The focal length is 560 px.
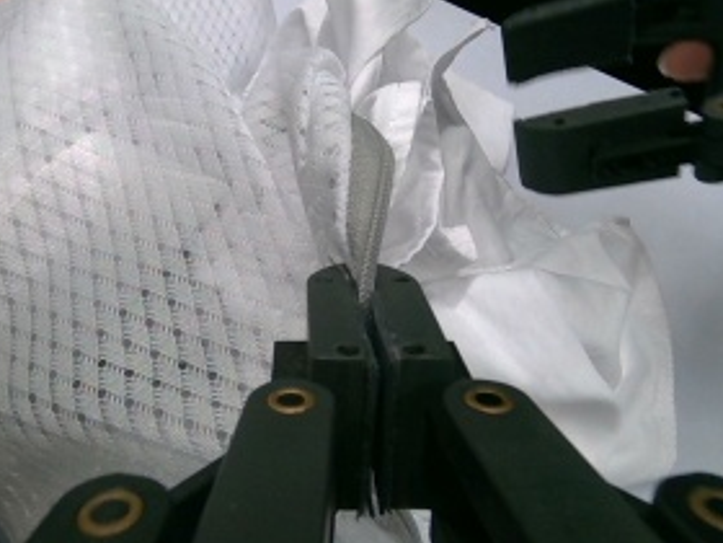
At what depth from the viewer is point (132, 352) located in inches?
5.14

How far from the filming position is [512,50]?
19.8cm

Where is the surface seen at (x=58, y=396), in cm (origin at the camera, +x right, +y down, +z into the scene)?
(-7.3, 3.0, 12.7)

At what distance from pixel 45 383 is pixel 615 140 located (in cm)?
15.8

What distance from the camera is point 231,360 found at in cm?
13.0

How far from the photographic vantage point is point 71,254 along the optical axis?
5.48 inches

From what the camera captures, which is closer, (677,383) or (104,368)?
(104,368)

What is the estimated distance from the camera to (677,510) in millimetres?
58

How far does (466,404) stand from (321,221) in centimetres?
7.2

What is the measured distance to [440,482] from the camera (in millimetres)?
73

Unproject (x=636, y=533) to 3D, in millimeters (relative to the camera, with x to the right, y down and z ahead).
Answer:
(24, 23, 51)

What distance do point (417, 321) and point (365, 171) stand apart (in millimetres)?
47

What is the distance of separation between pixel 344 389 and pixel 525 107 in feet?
1.054

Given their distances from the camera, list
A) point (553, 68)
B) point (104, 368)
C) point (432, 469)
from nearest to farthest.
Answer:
point (432, 469) → point (104, 368) → point (553, 68)

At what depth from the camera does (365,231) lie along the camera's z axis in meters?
0.112

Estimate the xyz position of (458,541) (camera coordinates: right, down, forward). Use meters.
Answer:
(0.011, 0.033, 0.068)

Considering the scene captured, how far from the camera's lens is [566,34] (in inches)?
7.62

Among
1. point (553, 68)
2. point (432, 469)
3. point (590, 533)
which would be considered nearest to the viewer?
point (590, 533)

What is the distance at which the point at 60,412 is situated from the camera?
12.7 cm

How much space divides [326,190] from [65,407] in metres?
0.081

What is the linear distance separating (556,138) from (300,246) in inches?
2.92

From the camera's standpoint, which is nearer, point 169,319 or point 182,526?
point 182,526

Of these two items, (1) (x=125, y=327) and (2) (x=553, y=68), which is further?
(2) (x=553, y=68)
